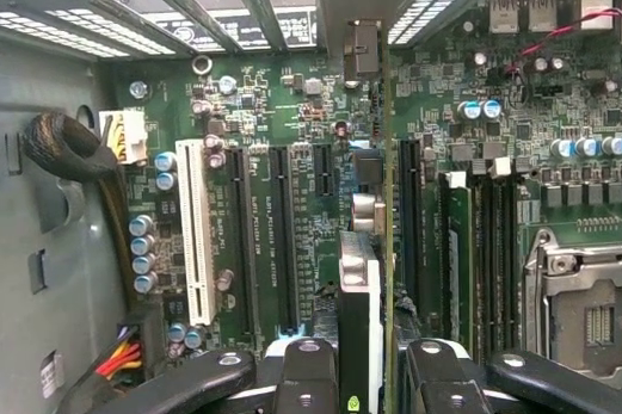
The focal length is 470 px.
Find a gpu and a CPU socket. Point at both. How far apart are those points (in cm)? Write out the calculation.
Gpu: pixel (361, 315), depth ≈ 12.1 cm
CPU socket: pixel (597, 315), depth ≈ 23.6 cm
Difference across the image ≈ 13.1 cm
Depth difference = 23.6 − 12.1 = 11.5 cm
Straight-line distance = √(difference across the image² + depth difference²) = √(13.1² + 11.5²) = 17.4 cm
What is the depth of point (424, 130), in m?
0.227
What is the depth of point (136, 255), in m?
0.221
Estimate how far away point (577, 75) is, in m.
0.227
